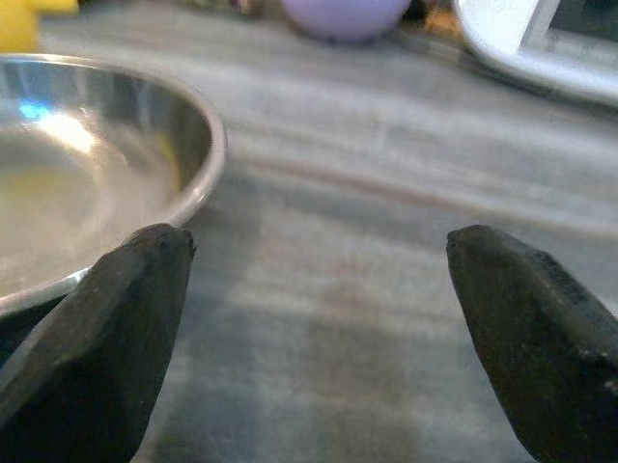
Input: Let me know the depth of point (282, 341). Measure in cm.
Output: 12.0 cm.
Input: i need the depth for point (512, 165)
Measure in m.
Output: 0.225 m from the camera.
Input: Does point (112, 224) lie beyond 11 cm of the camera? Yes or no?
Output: Yes
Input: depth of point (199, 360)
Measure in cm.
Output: About 11.2 cm from the camera.
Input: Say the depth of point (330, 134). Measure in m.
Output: Looks like 0.228 m.
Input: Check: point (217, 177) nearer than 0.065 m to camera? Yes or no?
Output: No
